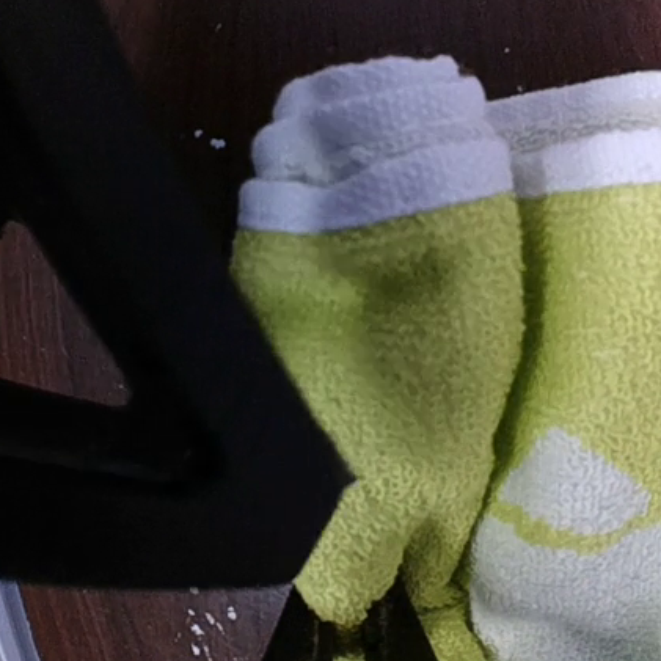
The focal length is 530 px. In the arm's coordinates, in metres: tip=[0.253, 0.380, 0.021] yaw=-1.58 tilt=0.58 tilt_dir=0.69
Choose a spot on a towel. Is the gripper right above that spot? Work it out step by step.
Towel: at (636, 219)
Spot straight below the gripper: (372, 561)
Error right in the image ≈ 0.047 m
Error up in the image ≈ 0.064 m
Image right, in the arm's axes = (cos(yaw), sin(yaw)) = (cos(-1.58), sin(-1.58)) = (-0.009, -1.000)
Image up, in the arm's axes = (-sin(yaw), cos(yaw)) = (1.000, -0.009)
Move = error right * image right + error up * image up = 0.047 * (-0.009, -1.000) + 0.064 * (1.000, -0.009) = (0.064, -0.048) m
New position = tip + move = (0.253, 0.380) + (0.064, -0.048) = (0.317, 0.332) m
Distance to move = sqrt(0.064^2 + (-0.048)^2) = 0.080 m
Lined up (within 0.02 m)? 0.080 >= 0.02, so no
